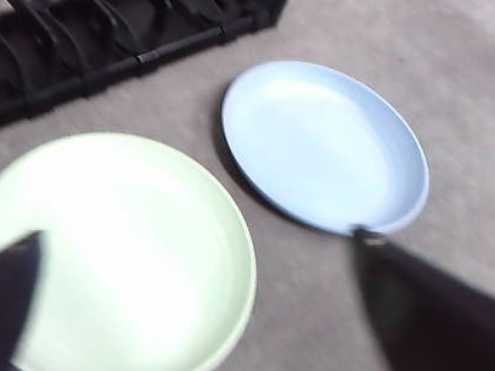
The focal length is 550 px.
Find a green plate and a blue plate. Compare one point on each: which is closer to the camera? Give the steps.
Green plate: pixel (146, 288), depth ≈ 39.4 cm
Blue plate: pixel (314, 139), depth ≈ 53.9 cm
Comparison: 39.4 < 53.9
Answer: green plate
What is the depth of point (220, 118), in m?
0.528
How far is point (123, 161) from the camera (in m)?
0.447
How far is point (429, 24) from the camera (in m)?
0.733
